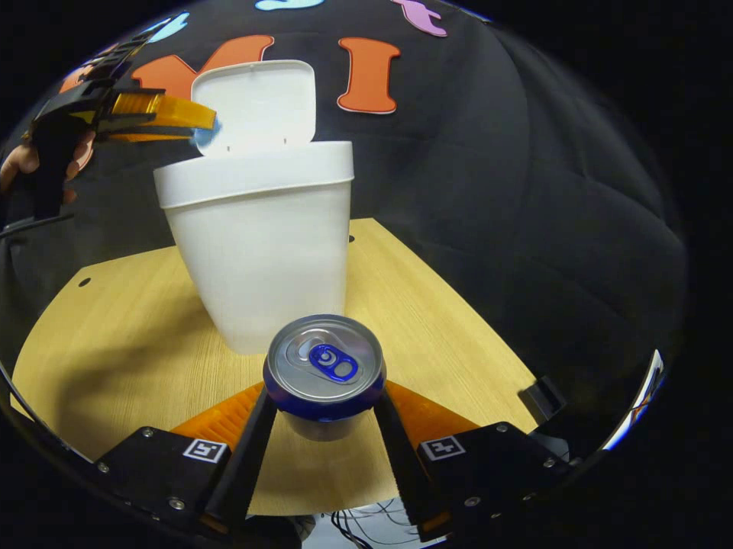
- Let me know the depth of the spot at (321, 429). Use a full sentence.
- The spot at (321, 429) is at a depth of 9.9 cm.
- Range to the spot at (237, 263)? Use a full sentence.
- Seen from the camera, the spot at (237, 263) lies at a depth of 19.0 cm.
- Under 14 cm from the camera, the spot at (393, 322)? Reply YES or NO.
- NO
- Camera-to-spot at (474, 157) range? Use a full sentence.
- The depth of the spot at (474, 157) is 57.5 cm.
- Distance of the spot at (473, 395) relative to the spot at (330, 251)? Use a full sentence.
- A string stretched from the spot at (330, 251) to the spot at (473, 395) would measure 24.7 cm.
- What is the depth value of the spot at (473, 395)? Use a full sentence.
- From the lens, the spot at (473, 395) is about 23.8 cm away.
- What's the distance to the spot at (330, 251) from the camera position? Use a full sentence.
- Looking through the camera, the spot at (330, 251) is about 22.4 cm away.
- is the spot at (236, 411) closer than 20 cm to the camera
Reply YES or NO.
- YES
